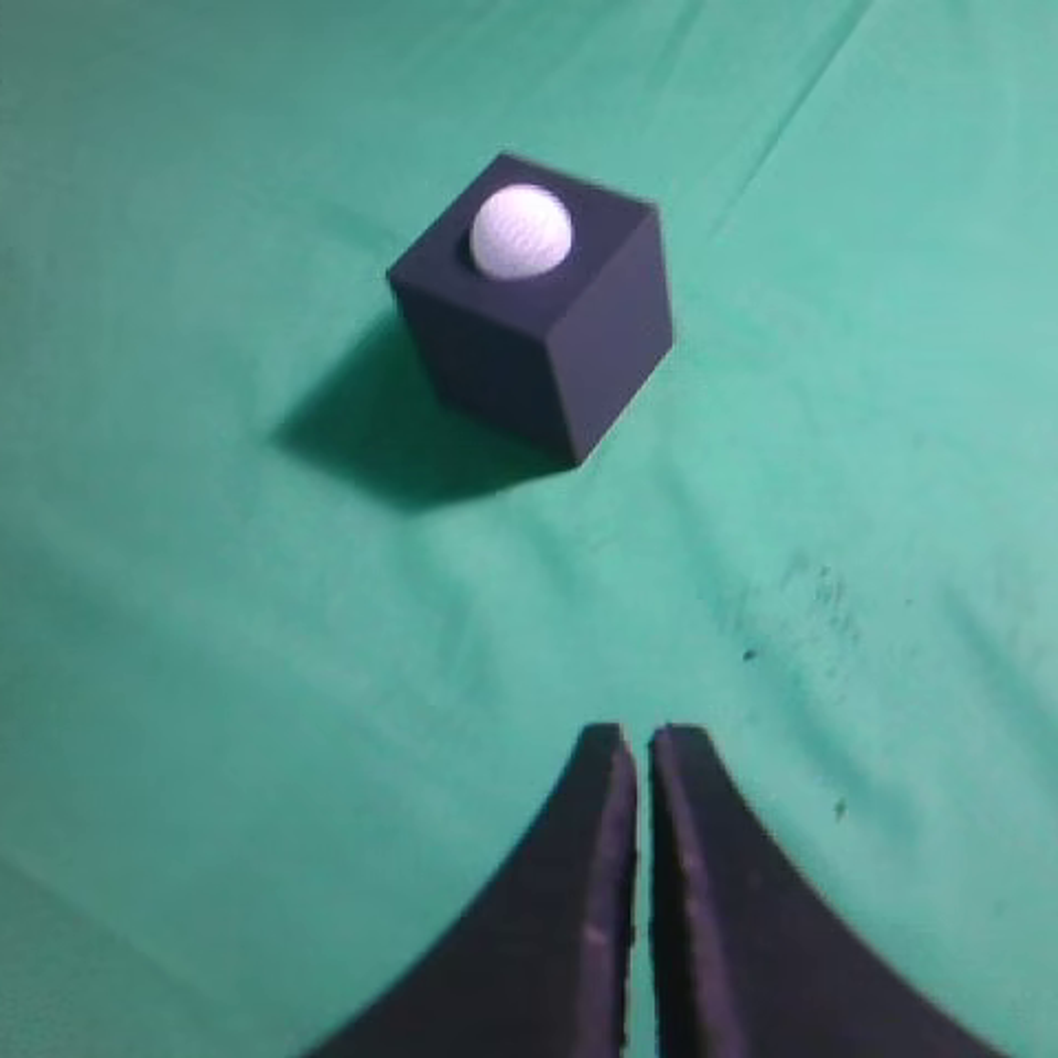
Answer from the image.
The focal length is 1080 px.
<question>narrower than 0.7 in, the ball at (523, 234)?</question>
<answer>nope</answer>
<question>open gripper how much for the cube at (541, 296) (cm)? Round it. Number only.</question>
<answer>12</answer>
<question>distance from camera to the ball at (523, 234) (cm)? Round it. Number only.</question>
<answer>42</answer>
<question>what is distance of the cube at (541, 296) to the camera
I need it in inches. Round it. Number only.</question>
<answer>16</answer>
